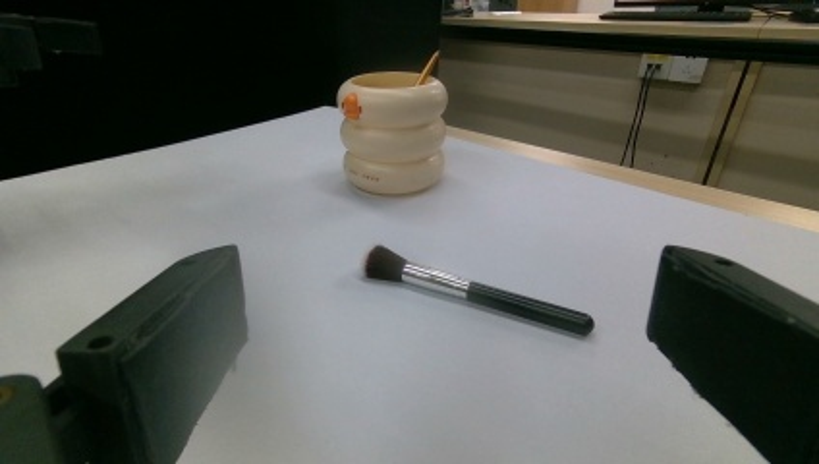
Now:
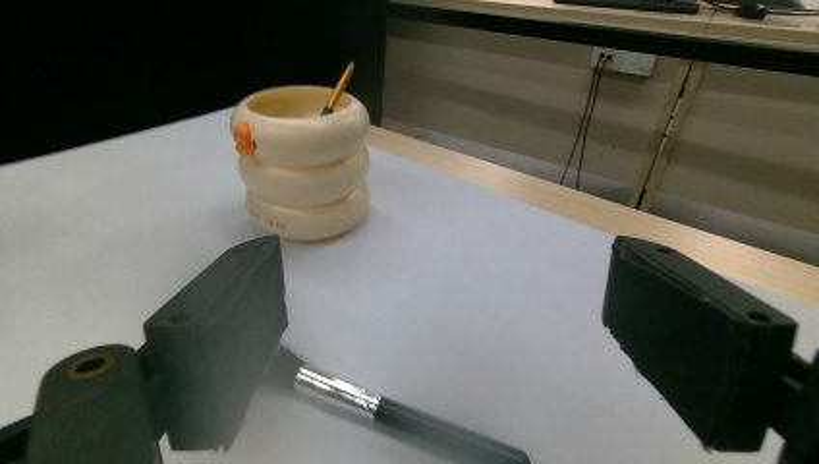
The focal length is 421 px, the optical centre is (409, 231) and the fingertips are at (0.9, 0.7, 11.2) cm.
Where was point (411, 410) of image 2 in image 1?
[495, 288]
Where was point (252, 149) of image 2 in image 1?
[357, 113]
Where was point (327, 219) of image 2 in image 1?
[412, 175]
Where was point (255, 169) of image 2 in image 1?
[357, 132]
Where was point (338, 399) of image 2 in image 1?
[437, 283]
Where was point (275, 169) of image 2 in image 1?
[372, 131]
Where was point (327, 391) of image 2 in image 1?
[428, 278]
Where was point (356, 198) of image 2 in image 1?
[434, 161]
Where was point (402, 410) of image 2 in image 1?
[488, 289]
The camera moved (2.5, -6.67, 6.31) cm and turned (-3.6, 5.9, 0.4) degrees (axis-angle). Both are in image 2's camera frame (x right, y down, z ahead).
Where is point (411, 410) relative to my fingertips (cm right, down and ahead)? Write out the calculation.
Match in image 1: (495, 288)
Lens distortion: small
Without the rotation = (495, 288) rotated by (3.6, -5.9, -0.4) degrees = (450, 260)
Disparity in y = 260 - 410 = -150 px
Pixels from centre = 260 - 231 = 29 px
Depth = (focal length × move down - pixels from centre × move ahead) / disparity = (421 × (-6.67) - 29 × 6.31) / (-150) = (-2808.07 - 182.99) / (-150) = -2991.06 / (-150) = 19.9 cm
Right of the camera = (x - centre x) × depth / focal length = (411 - 409) × 19.9 / 421 = 0.1 cm
Down from the camera = (y - centre y) × depth / focal length = (410 - 231) × 19.9 / 421 = 8.5 cm
From the fingertips = (right, down, depth) - fingertips = (0.1, 8.5, 19.9) - (0.9, 0.7, 11.2) = (-0.8, 7.8, 8.7) cm
Between the fingers? no
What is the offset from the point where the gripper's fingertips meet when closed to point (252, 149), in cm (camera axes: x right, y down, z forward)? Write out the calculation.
Match in image 1: (357, 113)
Lens distortion: small
Without the rotation = (357, 113) rotated by (3.6, -5.9, -0.4) degrees = (310, 82)
Disparity in y = 82 - 149 = -67 px
Pixels from centre = 82 - 231 = -149 px
Depth = (focal length × move down - pixels from centre × move ahead) / disparity = (421 × (-6.67) - (-149) × 6.31) / (-67) = (-2808.07 - (-940.19)) / (-67) = -1867.88 / (-67) = 27.9 cm
Right of the camera = (x - centre x) × depth / focal length = (252 - 409) × 27.9 / 421 = -10.4 cm
Down from the camera = (y - centre y) × depth / focal length = (149 - 231) × 27.9 / 421 = -5.4 cm
From the fingertips = (right, down, depth) - fingertips = (-10.4, -5.4, 27.9) - (0.9, 0.7, 11.2) = (-11.3, -6.1, 16.7) cm
Between the fingers? no
